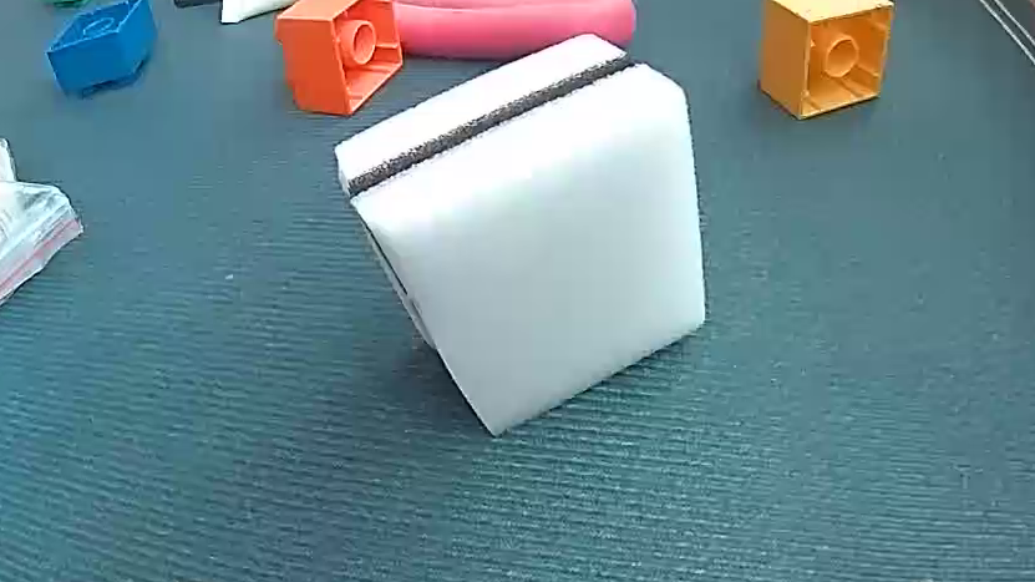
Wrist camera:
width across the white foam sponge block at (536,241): 5 cm
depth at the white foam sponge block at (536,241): 11 cm
